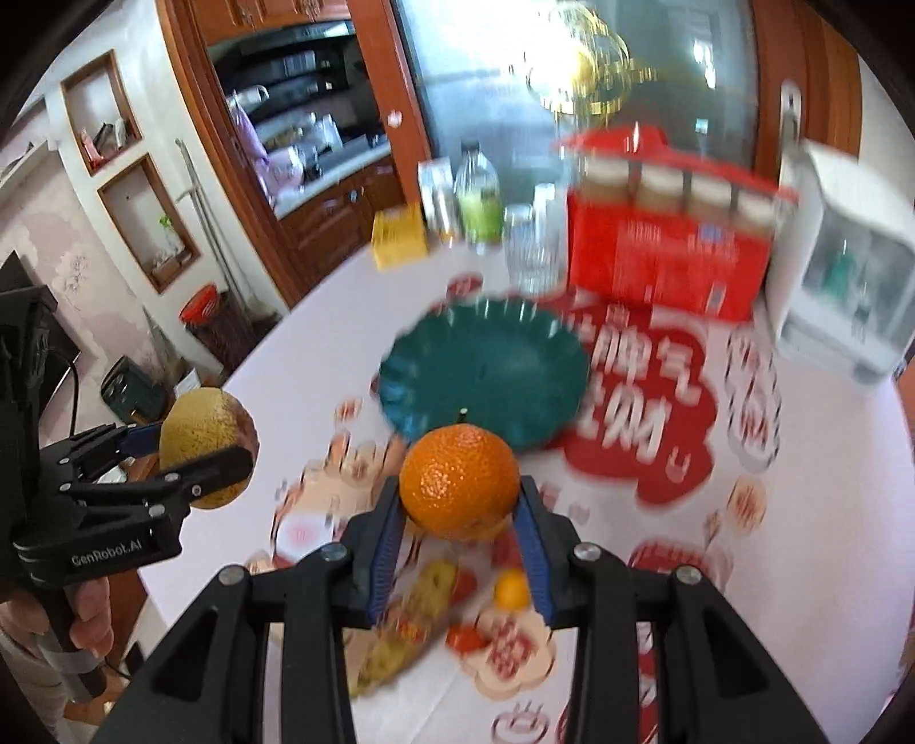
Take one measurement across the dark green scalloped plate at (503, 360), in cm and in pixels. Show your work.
True size ≈ 23.9 cm
Opposite edges: (382, 363), (587, 380)
Size in pixels = sqrt((587 - 382)^2 + (380 - 363)^2) = 206 px
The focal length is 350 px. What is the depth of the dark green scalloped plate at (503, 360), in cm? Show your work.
Depth = focal length * true size / size in pixels = 350 * 23.9 / 206 = 40.6 cm
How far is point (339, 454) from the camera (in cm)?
37.9
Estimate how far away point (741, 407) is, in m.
0.31
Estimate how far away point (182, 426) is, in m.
0.13
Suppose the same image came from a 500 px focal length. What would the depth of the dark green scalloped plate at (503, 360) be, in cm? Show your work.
Depth = focal length * true size / size in pixels = 500 * 23.9 / 206 = 58.0 cm
